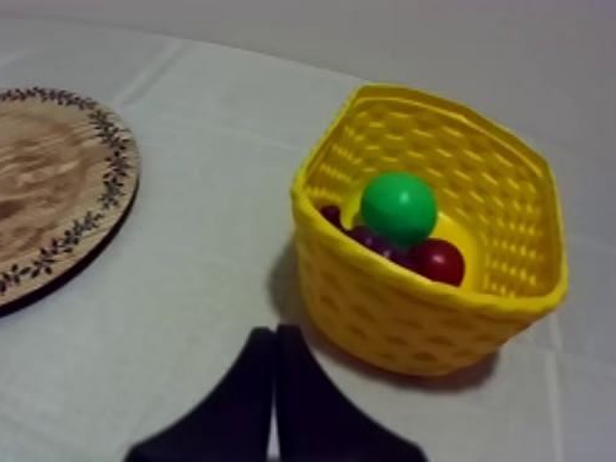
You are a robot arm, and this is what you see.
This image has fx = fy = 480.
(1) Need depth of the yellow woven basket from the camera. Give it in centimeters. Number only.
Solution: 39.2
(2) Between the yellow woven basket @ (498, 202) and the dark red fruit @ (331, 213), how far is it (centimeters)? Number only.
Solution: 16.1
